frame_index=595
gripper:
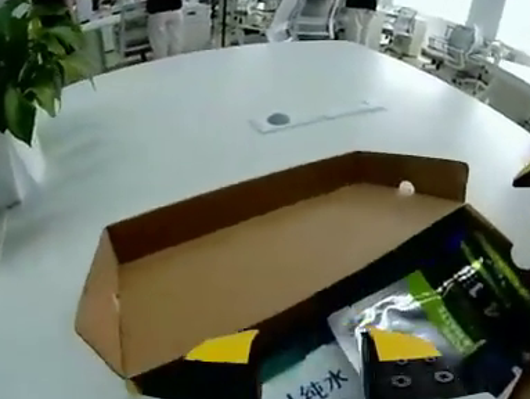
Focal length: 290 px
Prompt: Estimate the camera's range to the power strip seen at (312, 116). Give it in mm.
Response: around 516 mm

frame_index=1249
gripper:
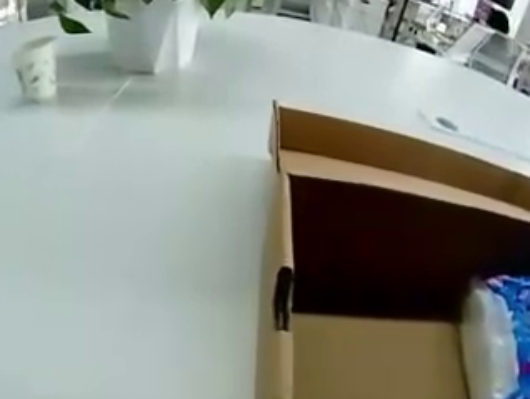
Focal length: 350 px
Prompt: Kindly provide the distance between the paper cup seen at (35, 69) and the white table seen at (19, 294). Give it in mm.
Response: around 333 mm

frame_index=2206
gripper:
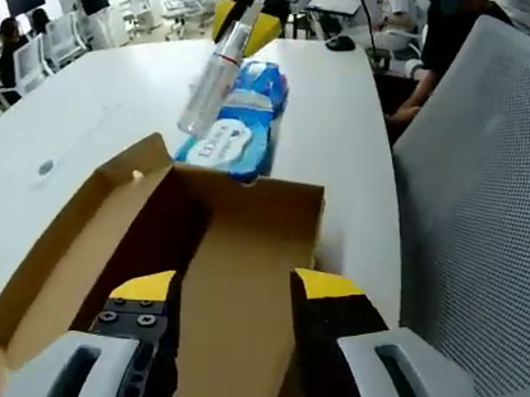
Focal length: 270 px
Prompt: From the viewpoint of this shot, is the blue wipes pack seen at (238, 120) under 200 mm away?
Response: no

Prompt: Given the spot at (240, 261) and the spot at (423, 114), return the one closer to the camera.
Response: the spot at (240, 261)

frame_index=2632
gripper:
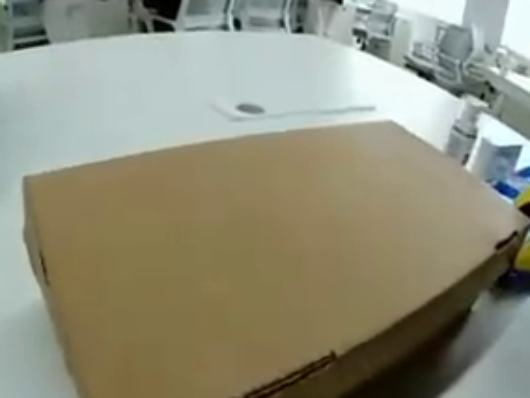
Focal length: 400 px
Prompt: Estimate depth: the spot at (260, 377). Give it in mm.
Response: around 109 mm

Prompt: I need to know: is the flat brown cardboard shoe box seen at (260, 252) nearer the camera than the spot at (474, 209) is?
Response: yes

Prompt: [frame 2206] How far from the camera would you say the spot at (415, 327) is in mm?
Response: around 240 mm

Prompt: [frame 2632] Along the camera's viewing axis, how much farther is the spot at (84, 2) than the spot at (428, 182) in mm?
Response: around 2054 mm

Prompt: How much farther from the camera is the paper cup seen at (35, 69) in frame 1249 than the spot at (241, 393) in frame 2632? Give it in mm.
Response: 277 mm

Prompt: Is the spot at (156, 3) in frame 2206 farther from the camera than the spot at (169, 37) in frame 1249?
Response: yes

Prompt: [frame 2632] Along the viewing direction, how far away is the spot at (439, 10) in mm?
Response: around 4476 mm

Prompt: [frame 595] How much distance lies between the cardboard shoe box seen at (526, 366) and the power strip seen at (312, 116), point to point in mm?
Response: around 492 mm

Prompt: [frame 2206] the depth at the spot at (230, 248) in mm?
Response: around 297 mm

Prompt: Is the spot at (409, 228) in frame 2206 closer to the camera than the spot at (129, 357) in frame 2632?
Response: no

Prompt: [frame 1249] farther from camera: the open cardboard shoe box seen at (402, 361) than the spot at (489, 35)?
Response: no

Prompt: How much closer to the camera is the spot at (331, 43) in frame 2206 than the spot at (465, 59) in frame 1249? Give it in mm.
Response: 1665 mm

